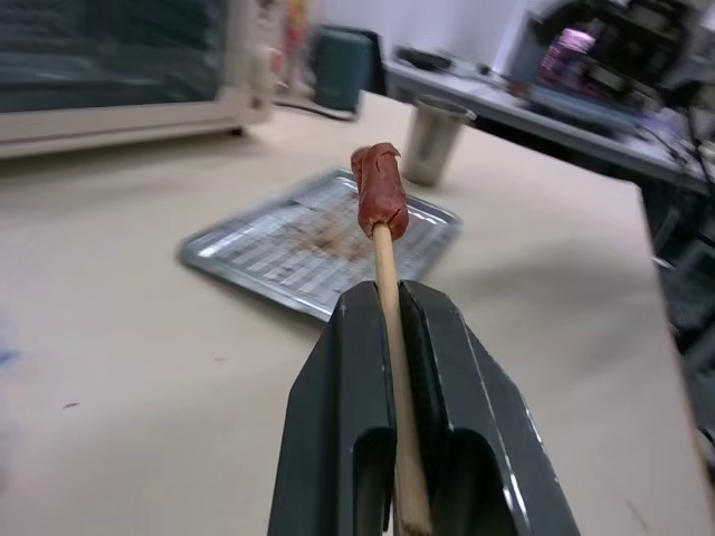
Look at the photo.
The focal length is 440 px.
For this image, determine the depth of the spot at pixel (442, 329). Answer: 7.4 centimeters
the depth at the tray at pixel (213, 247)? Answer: 29.0 centimeters
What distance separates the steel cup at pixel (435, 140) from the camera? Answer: 47.8 centimeters
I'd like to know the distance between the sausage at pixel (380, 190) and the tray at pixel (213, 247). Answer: 17.9 centimeters
